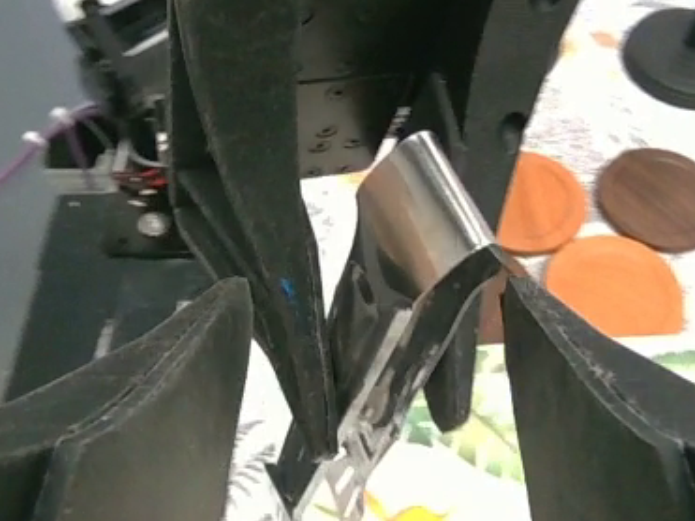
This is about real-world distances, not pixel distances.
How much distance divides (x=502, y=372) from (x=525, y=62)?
1.023ft

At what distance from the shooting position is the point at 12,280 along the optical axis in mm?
505

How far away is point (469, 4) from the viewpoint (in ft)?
0.50

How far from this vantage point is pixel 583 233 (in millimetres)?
498

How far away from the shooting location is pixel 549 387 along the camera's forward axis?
0.355 feet

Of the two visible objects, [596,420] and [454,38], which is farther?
[454,38]

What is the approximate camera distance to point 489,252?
128 millimetres

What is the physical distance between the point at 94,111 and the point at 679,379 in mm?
472

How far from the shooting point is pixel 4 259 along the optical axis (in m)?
0.52

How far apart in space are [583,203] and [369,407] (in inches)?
14.74

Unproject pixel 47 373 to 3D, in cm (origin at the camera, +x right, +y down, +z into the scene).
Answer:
(-18.3, 6.9, 46.6)

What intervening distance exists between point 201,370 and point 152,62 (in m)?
0.37

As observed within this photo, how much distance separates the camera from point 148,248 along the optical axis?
508mm

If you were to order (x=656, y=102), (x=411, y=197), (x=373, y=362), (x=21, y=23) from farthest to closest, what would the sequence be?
(x=21, y=23), (x=656, y=102), (x=373, y=362), (x=411, y=197)

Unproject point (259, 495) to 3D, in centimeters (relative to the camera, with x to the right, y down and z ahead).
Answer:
(-4.8, 12.8, 41.8)

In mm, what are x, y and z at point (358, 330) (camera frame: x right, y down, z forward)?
(3, 15, 164)

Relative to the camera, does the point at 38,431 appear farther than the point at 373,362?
No

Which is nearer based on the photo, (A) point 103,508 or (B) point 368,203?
(A) point 103,508

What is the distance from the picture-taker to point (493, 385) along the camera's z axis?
43.9 centimetres

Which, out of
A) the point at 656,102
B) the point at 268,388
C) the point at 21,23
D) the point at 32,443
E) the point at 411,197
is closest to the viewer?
the point at 32,443

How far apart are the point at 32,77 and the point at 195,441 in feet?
1.92

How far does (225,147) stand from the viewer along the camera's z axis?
0.14m

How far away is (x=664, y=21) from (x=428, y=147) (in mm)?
549
